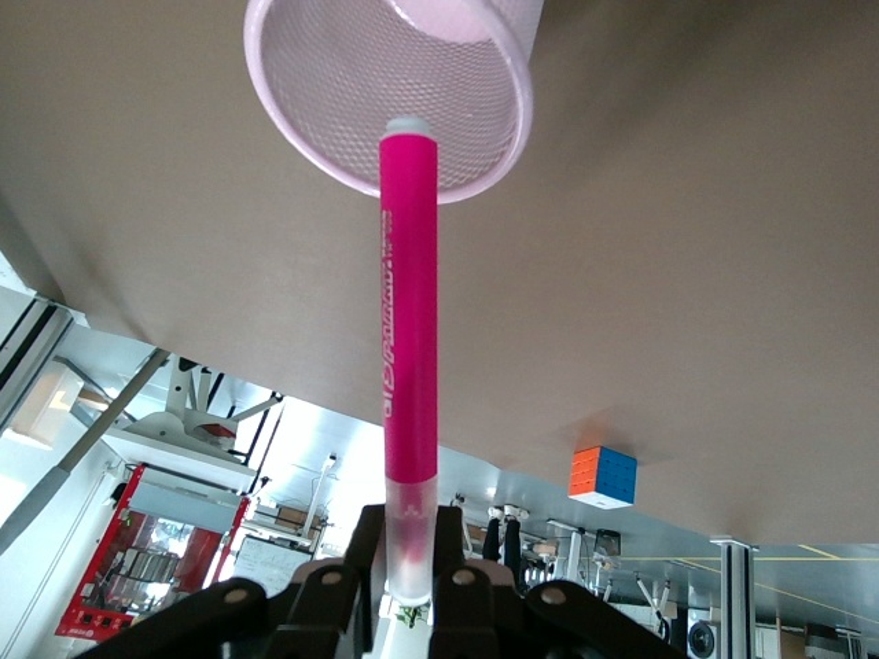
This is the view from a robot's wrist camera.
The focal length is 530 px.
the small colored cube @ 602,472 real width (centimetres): 7.7
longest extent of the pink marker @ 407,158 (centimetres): 12.9
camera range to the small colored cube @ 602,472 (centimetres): 64.9
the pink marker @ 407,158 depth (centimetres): 12.7
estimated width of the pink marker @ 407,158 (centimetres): 1.4
